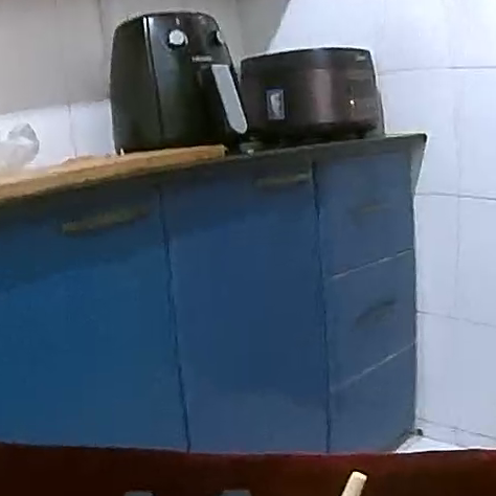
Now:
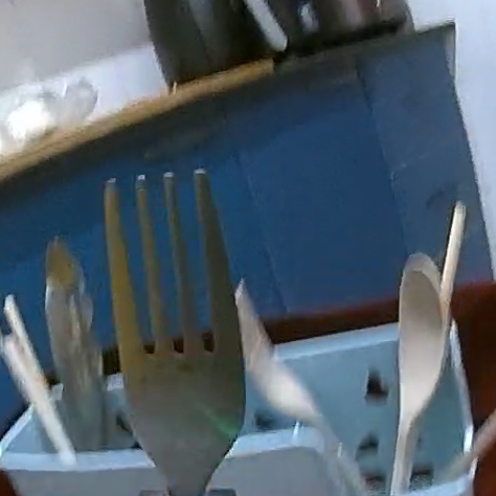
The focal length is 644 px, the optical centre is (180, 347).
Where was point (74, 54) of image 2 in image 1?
[29, 97]
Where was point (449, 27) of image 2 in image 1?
[419, 140]
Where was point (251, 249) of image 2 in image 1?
[160, 341]
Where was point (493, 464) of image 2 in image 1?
out of view
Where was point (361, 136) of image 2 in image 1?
[303, 239]
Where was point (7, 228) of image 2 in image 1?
out of view
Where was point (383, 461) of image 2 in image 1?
out of view
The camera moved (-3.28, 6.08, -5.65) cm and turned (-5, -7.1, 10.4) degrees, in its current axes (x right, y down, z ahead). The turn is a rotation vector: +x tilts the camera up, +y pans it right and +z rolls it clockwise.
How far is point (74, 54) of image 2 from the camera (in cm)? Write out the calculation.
In image 1: (29, 97)
Lens distortion: too large to triangulate
Depth by eye ≈ 133.4 cm
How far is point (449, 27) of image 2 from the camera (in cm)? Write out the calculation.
In image 1: (419, 140)
Lens distortion: too large to triangulate
Depth by eye ≈ 130.4 cm
